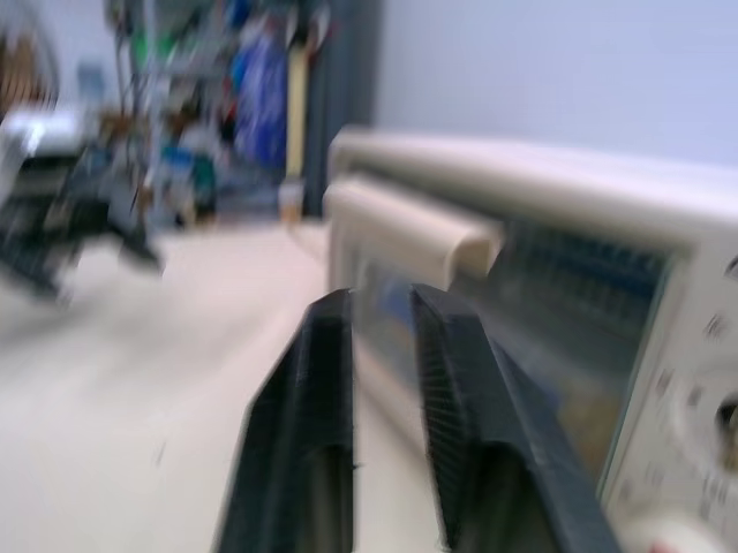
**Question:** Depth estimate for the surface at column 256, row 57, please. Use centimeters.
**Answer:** The depth is 103.9 centimeters.

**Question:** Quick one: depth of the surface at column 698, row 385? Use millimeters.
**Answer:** The camera is 157 millimeters from the surface at column 698, row 385.

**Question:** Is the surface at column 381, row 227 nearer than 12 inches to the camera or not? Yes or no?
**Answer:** Yes

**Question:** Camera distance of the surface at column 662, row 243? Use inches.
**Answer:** Looks like 6.4 inches.

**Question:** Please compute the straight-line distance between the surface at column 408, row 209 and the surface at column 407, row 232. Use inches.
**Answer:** They're about 0.8 inches apart.

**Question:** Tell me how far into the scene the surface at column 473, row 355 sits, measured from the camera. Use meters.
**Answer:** The depth is 0.068 meters.

